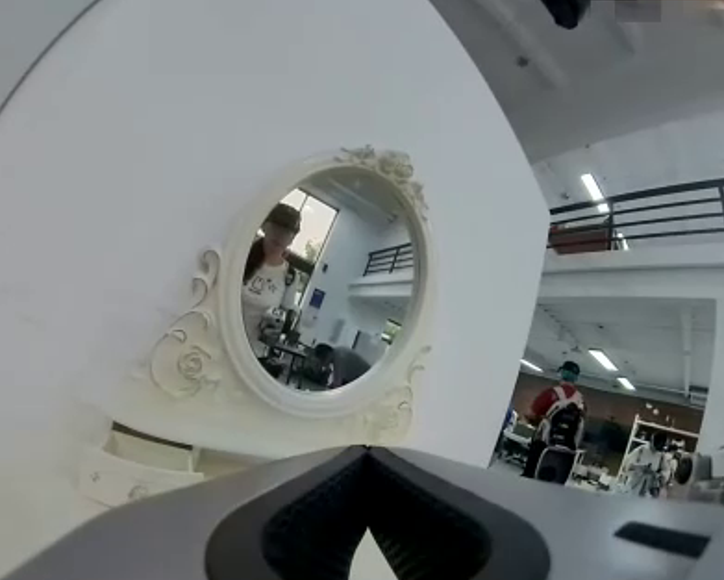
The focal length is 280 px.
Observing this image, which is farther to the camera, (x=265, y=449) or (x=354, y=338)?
(x=354, y=338)

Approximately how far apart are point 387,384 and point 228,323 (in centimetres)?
41.4

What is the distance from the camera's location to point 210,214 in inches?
22.00

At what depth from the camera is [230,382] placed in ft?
1.752

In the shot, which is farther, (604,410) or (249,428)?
(604,410)

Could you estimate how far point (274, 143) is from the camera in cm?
61.7

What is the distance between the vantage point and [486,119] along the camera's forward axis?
994mm

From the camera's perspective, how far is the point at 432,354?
0.789 metres

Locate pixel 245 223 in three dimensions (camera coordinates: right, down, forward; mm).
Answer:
(-238, -139, 548)

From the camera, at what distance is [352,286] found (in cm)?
70.0

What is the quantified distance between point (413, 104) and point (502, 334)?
867 mm

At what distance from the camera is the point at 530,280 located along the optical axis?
3.643 ft

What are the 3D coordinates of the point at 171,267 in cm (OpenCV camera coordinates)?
(-39.8, -5.2, 52.4)

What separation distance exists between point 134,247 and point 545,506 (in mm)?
695

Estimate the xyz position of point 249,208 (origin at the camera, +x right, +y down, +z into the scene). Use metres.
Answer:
(-0.235, -0.172, 0.557)

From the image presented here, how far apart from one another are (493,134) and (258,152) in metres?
0.926

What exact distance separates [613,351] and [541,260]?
486.2 cm

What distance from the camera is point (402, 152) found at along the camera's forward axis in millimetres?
707

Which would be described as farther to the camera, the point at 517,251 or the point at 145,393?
the point at 517,251

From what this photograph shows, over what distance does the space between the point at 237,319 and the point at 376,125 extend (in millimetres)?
633

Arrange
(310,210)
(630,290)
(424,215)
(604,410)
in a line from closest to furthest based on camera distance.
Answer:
(310,210) < (424,215) < (630,290) < (604,410)

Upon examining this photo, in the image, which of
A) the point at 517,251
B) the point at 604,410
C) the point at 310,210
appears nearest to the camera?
the point at 310,210

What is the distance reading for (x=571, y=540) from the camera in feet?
0.119
